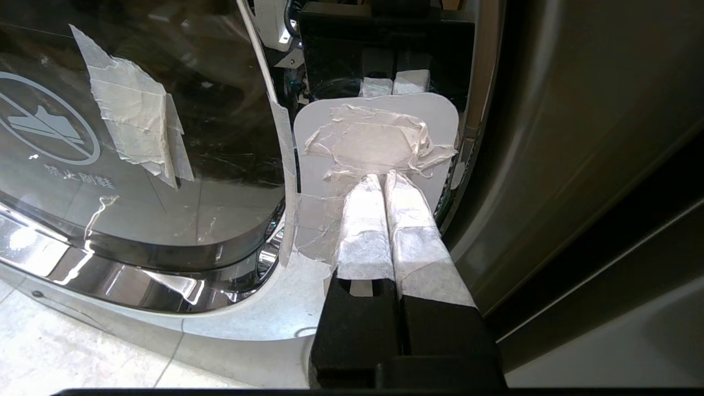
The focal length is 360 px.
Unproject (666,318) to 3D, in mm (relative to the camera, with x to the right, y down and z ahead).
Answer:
(145, 56, 163)

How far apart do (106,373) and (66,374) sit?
6.3cm

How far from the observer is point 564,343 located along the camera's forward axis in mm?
224

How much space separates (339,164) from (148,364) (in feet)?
2.233

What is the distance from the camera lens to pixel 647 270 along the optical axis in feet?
0.545

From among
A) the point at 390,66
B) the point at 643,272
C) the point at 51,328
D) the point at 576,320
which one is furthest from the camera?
the point at 51,328

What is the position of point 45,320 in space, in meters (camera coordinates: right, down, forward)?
(-0.573, 0.229, 0.651)

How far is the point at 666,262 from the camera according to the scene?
6.22 inches

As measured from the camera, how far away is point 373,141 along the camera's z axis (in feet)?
0.426

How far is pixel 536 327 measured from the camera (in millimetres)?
246

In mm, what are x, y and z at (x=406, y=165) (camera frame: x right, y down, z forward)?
(20, -12, 134)

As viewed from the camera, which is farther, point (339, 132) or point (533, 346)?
point (533, 346)

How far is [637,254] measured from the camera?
171mm

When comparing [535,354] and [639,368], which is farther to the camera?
[535,354]

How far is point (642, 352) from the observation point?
180mm

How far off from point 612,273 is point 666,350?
4.0cm

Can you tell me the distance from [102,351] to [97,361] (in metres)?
0.017

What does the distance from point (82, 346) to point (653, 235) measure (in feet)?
2.694

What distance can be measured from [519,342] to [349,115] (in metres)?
0.235

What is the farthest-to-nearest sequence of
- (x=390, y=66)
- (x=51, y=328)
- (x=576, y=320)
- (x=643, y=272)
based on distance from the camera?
(x=51, y=328), (x=576, y=320), (x=643, y=272), (x=390, y=66)

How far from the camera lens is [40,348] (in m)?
0.621

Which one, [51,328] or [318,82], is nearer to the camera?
[318,82]

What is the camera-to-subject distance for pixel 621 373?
7.75 inches
